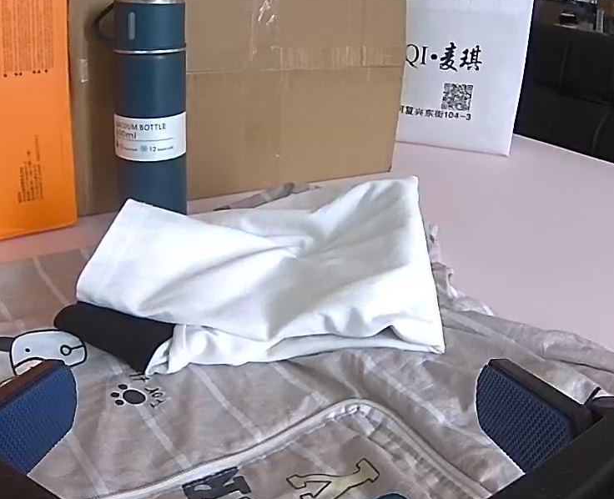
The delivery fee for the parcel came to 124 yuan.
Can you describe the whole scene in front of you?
A white garment lies loosely folded on a greyish striped cloth with printed designs, with a piece of black fabric tucked by its left side. Behind it on a pale pink surface are a dark blue bottle, a cardboard box, an orange item and a white bag or panel with Chinese writing. My two blue-padded gripper jaws show at the lower left and right.
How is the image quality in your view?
The scene is brightly lit and mostly clear, though fine detail looks a little soft.
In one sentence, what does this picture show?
It shows my gripper jaws in front of a folded white garment on a printed cloth, with a bottle and packaging standing behind.
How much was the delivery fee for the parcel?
124 yuan
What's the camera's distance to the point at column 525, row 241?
0.621 m
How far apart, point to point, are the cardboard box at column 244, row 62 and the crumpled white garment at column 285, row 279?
0.300 m
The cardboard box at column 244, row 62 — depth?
0.640 m
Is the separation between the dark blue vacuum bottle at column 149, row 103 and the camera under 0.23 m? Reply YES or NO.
NO
